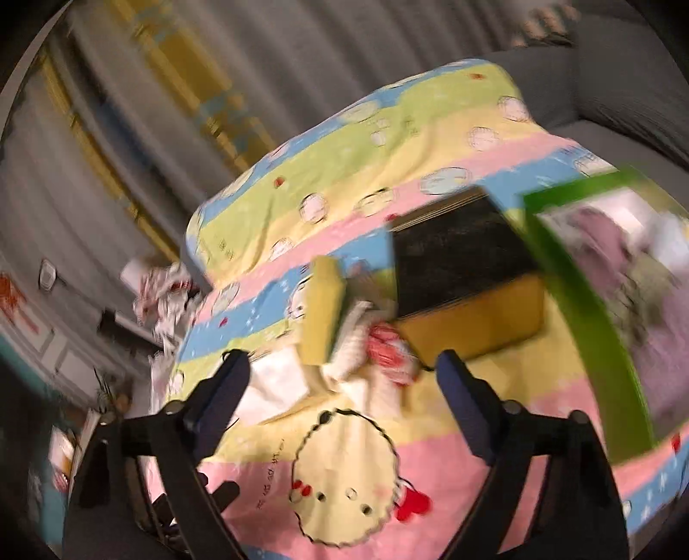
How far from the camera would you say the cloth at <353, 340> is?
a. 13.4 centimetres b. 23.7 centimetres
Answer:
b. 23.7 centimetres
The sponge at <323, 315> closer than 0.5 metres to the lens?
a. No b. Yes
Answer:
b. Yes
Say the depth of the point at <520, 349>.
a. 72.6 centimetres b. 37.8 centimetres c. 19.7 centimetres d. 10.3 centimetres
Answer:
c. 19.7 centimetres
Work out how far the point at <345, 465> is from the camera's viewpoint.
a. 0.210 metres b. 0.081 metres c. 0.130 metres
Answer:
a. 0.210 metres
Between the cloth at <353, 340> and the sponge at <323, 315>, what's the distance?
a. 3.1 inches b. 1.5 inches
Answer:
b. 1.5 inches
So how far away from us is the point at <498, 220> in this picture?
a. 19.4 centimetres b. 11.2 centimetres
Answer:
a. 19.4 centimetres
